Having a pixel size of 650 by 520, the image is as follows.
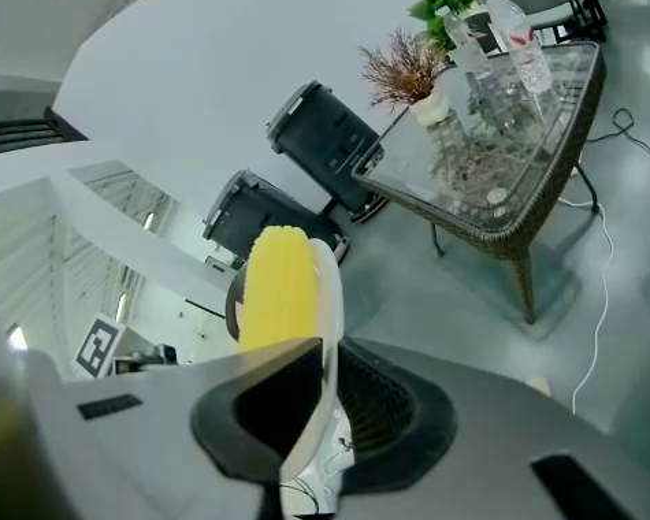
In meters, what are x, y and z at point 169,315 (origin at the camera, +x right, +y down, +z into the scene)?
(-4.320, 1.602, 4.985)

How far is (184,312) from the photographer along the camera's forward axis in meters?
5.198

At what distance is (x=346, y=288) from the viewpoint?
150.2 cm

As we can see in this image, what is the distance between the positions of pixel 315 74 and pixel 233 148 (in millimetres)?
994

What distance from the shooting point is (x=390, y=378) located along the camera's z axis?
0.232 ft

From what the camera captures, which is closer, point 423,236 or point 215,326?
point 423,236

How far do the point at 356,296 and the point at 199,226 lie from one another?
4.092 metres

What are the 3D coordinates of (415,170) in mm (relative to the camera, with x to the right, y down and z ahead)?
(228, -225, 465)

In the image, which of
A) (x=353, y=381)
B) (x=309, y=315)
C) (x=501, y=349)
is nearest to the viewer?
(x=353, y=381)

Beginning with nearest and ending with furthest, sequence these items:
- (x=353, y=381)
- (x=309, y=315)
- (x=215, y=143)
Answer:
(x=353, y=381), (x=309, y=315), (x=215, y=143)

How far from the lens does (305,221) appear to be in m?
1.619

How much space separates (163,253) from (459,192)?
1.838m

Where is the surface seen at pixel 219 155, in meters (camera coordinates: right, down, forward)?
(-1.005, -0.968, 1.696)

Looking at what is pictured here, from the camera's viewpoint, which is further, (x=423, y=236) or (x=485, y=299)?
(x=423, y=236)

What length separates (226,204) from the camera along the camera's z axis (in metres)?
1.333

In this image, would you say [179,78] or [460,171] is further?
[179,78]

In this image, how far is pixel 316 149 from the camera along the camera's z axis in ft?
4.414

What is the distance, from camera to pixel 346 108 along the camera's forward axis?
125.8cm

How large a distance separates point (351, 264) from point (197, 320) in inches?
222.28

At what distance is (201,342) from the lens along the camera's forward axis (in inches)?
209.93

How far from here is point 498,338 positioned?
2.068ft

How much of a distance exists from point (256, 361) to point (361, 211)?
5.441 feet

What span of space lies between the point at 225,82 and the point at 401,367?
7.152 ft
